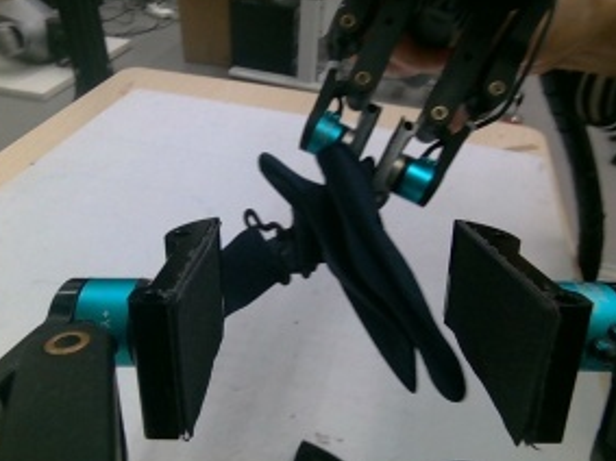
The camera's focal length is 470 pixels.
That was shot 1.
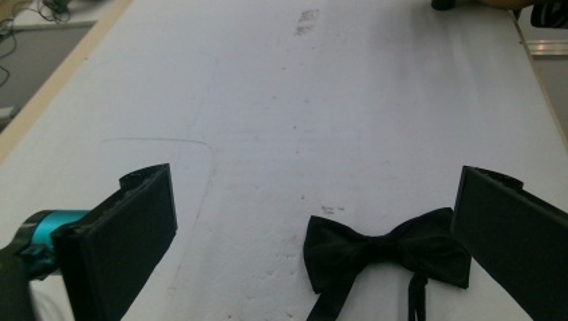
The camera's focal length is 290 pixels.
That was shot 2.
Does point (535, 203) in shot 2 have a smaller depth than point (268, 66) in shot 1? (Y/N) Y
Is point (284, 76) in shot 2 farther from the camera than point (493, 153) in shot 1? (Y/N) N
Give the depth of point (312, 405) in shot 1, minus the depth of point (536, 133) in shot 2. 67mm
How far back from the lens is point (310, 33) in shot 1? 1937mm
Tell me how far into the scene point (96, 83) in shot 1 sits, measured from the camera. 1332mm
